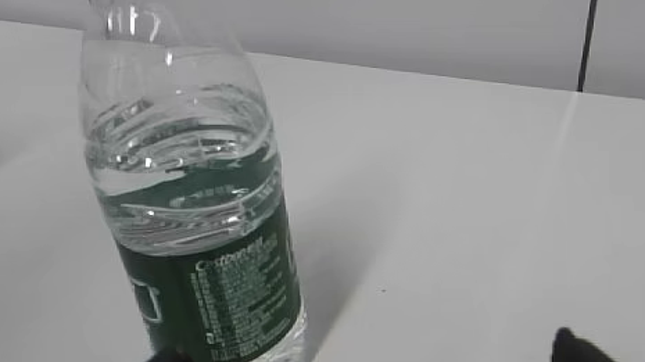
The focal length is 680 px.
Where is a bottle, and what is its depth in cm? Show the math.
Pixel: (196, 248)
Edge pixels: (92, 179), (276, 144)
Size in pixels = √((276 - 92)² + (179 - 144)²) = 187 px
True size ≈ 5.6 cm
Depth = focal length × true size / size in pixels = 680 × 5.6 / 187 = 20.4 cm
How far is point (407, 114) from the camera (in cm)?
44.6
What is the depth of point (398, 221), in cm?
35.3
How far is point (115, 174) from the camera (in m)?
0.20
